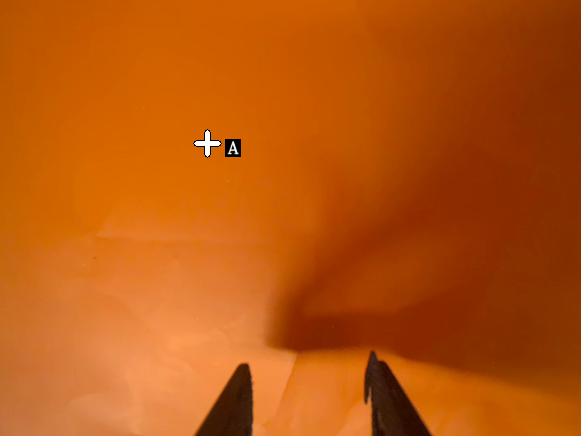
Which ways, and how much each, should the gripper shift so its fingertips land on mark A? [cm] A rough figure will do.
3 cm to the left, 6 cm up and 3 cm forward, gripper frame.
